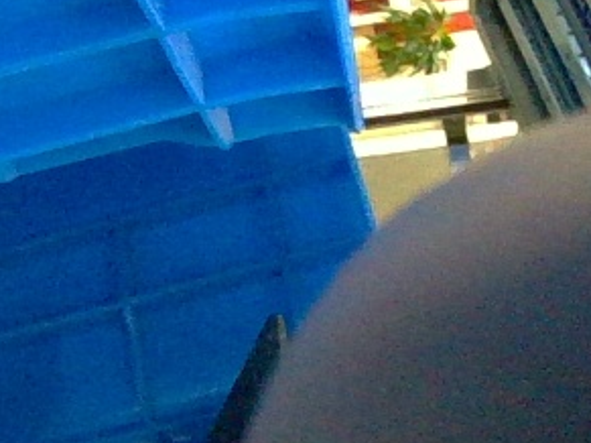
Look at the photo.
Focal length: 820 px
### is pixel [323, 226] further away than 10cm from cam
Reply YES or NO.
YES.

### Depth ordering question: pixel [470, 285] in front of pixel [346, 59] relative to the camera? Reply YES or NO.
YES.

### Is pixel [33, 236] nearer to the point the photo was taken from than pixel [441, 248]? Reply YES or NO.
NO.

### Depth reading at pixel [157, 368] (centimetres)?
Approx. 25.1cm.

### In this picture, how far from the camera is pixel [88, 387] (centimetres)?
Approx. 25.4cm.

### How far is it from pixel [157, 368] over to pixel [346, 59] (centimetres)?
Approx. 14.0cm.

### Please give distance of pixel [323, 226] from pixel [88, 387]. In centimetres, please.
Approx. 8.7cm.

